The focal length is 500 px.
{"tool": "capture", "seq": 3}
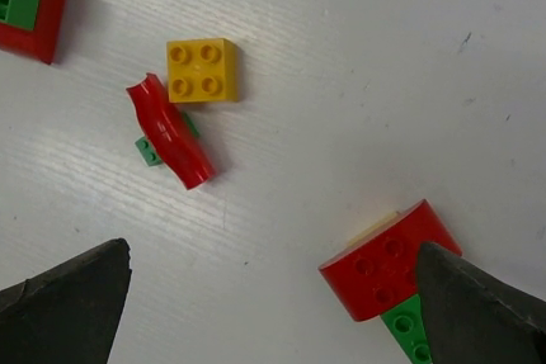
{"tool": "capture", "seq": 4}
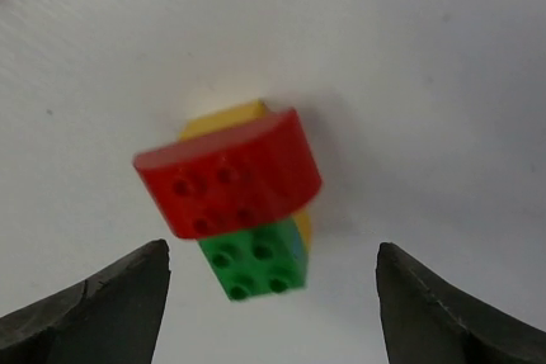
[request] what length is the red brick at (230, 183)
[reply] 5.6 centimetres
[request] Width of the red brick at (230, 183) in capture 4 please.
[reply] 3.4 centimetres
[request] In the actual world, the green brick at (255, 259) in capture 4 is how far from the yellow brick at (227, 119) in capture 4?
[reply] 5.3 centimetres
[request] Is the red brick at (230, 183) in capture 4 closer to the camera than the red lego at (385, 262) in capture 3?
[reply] yes
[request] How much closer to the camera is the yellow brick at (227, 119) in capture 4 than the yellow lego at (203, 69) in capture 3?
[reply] 6.6 centimetres
